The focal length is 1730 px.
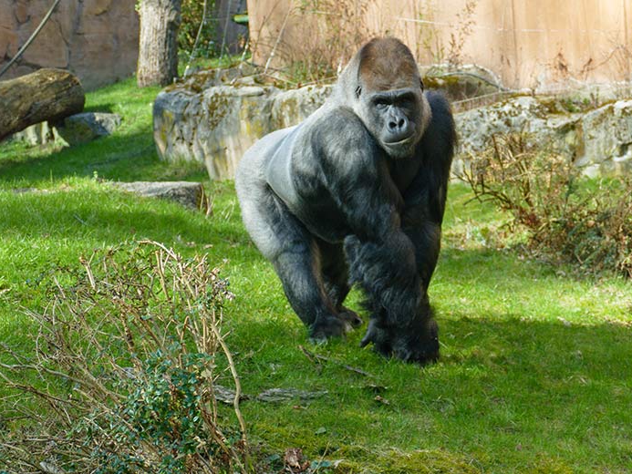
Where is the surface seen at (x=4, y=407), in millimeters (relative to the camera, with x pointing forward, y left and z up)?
(6962, 1254, -684)

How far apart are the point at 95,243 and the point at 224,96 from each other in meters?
8.24

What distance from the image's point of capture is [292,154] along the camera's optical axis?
8993 mm

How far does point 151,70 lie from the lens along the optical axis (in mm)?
27589

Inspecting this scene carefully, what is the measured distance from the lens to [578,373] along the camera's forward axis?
8667 mm

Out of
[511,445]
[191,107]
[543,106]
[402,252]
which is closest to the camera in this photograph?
[511,445]

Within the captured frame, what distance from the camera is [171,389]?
5080 millimetres

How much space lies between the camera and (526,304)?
36.8ft

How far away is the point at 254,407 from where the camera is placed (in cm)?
738

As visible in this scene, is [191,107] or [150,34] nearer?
[191,107]

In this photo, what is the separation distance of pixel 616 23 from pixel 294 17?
5.31 metres

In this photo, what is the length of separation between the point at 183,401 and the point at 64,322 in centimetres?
89

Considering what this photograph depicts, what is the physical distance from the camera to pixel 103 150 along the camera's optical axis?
77.1 feet

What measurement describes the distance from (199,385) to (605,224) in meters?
7.75

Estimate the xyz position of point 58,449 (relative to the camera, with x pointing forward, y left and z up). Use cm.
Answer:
(552, 82, -68)

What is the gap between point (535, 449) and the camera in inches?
267

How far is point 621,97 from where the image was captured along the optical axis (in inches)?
686

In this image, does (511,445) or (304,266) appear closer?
(511,445)

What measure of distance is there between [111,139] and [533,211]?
459 inches

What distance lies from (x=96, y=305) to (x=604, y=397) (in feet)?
10.3

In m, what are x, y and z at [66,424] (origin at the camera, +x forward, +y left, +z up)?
(5.81, 0.84, -0.63)

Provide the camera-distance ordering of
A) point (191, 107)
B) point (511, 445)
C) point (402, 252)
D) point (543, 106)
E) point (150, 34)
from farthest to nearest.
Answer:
point (150, 34)
point (191, 107)
point (543, 106)
point (402, 252)
point (511, 445)

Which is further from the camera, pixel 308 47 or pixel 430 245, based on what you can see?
pixel 308 47
